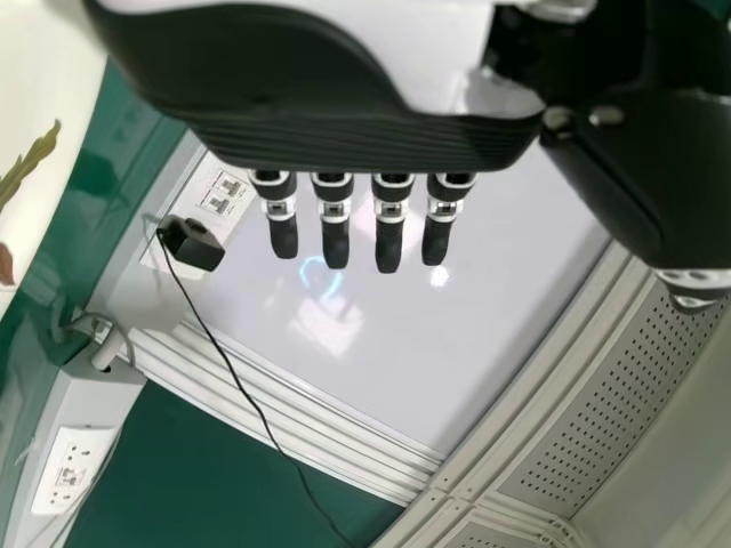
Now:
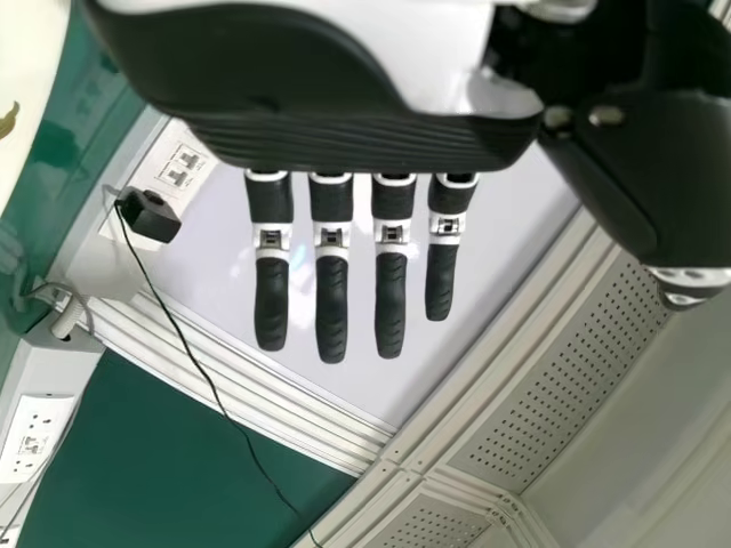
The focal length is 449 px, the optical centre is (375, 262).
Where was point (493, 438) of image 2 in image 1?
[544, 463]
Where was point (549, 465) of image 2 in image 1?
[600, 487]
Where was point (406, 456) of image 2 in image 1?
[455, 484]
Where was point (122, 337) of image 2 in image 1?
[165, 369]
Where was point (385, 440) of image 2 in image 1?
[434, 468]
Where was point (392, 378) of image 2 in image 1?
[441, 405]
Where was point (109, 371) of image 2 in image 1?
[151, 403]
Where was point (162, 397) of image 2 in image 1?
[205, 429]
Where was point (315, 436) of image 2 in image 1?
[363, 466]
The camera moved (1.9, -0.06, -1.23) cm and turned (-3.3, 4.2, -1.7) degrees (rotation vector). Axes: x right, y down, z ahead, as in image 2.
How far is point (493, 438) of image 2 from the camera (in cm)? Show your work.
Match in image 1: (544, 463)
Lens distortion: too large to triangulate
Depth ≈ 72.8 cm
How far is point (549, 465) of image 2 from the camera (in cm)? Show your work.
Match in image 1: (600, 487)
Lens distortion: too large to triangulate
Depth ≈ 79.8 cm
